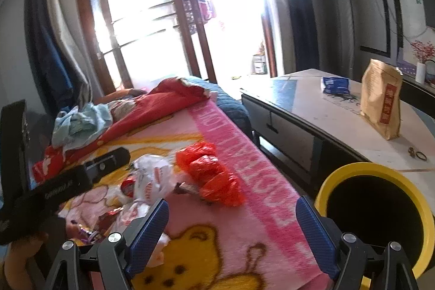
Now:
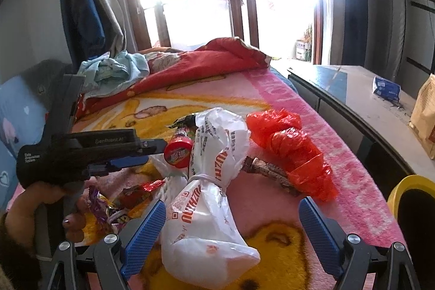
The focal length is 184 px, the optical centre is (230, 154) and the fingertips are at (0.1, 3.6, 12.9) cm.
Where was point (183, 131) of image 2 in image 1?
[134, 171]
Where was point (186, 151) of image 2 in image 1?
[133, 186]
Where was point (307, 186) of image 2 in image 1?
[212, 197]
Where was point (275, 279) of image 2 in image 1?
[197, 263]
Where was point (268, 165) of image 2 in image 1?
[190, 186]
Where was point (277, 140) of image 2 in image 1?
[191, 168]
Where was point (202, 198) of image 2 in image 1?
[138, 213]
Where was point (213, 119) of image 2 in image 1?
[145, 162]
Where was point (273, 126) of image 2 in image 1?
[192, 156]
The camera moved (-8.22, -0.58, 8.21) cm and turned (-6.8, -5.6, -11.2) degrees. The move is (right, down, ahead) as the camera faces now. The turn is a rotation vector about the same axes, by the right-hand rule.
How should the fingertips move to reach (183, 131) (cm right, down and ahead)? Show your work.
In image 1: (134, 171)
Lens distortion: too large to triangulate
Estimated depth: about 22.3 cm
Right of the camera: about -5.8 cm
Down from the camera: about -2.9 cm
Offset = (right, down, depth) - fingertips = (-5.8, -2.9, 22.3) - (0.1, 3.6, 12.9) = (-5.9, -6.5, 9.4) cm
Would the fingertips close on that exact spot? no
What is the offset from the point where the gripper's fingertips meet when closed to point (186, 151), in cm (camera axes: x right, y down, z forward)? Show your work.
In image 1: (133, 186)
Lens distortion: too large to triangulate
Estimated depth: about 18.5 cm
Right of the camera = (x - centre x) * depth / focal length = (186 - 230) * 18.5 / 184 = -4.4 cm
Down from the camera = (y - centre y) * depth / focal length = (151 - 154) * 18.5 / 184 = -0.3 cm
Offset = (right, down, depth) - fingertips = (-4.4, -0.3, 18.5) - (0.1, 3.6, 12.9) = (-4.5, -3.9, 5.6) cm
Would the fingertips close on that exact spot? no
